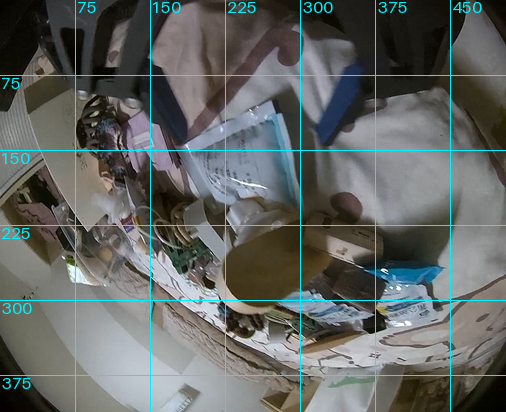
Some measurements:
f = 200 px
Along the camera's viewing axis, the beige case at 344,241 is 4.3 inches out.
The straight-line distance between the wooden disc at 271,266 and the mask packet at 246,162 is 2.6 inches.
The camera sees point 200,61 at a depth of 4.3 inches.
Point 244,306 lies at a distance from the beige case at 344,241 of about 2.8 inches.
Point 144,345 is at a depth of 33.5 inches.
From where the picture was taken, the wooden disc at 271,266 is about 4.4 inches away.
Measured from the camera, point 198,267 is 9.2 inches away.
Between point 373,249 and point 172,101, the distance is 5.7 inches.
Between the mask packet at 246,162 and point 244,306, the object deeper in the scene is the mask packet at 246,162.
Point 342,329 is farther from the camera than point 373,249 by 3.8 inches.
